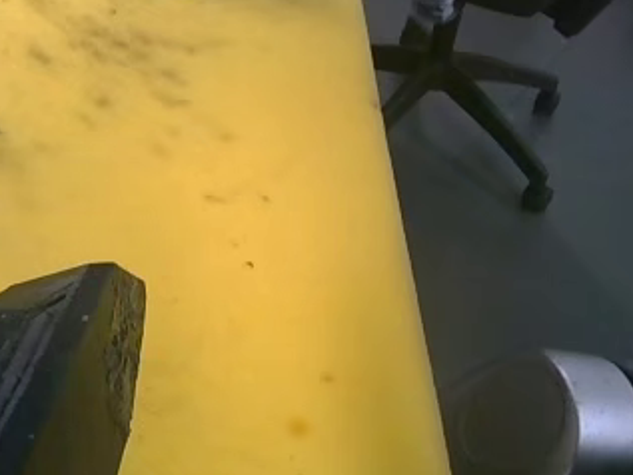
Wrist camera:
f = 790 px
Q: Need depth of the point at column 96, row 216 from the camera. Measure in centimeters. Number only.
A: 23.4
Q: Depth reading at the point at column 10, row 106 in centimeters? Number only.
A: 26.6
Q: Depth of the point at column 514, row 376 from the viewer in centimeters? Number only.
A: 38.0
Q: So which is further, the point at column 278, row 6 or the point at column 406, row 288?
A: point at column 278, row 6
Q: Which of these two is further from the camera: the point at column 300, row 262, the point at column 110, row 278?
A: point at column 300, row 262
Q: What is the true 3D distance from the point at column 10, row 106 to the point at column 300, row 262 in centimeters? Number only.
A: 11.7
